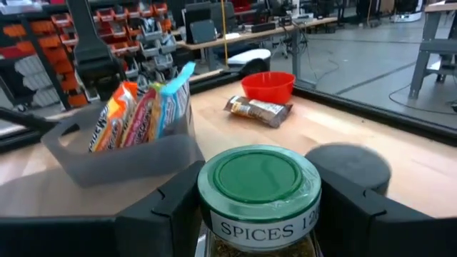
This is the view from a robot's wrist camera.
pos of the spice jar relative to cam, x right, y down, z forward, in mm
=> (10, 18, 80)
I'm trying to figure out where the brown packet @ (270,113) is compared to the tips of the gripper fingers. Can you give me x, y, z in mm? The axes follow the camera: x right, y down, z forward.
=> (65, -50, 320)
